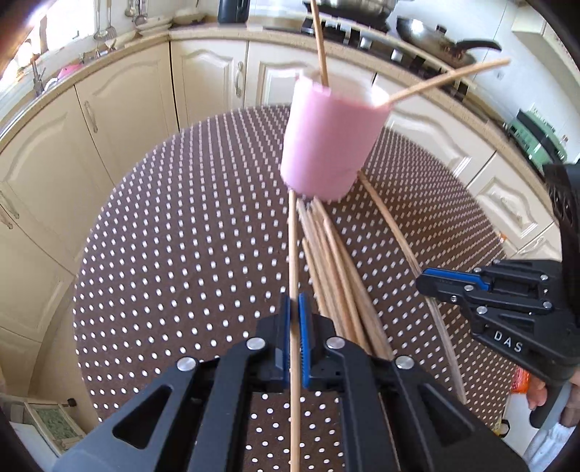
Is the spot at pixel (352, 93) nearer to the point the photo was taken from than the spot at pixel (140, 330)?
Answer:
no
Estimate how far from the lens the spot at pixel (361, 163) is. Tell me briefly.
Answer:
Approximately 7.3 inches.
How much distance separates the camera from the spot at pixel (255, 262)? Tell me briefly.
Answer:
The depth is 6.7 inches.
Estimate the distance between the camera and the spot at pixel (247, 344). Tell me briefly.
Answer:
The spot at pixel (247, 344) sits about 3.0 inches away.
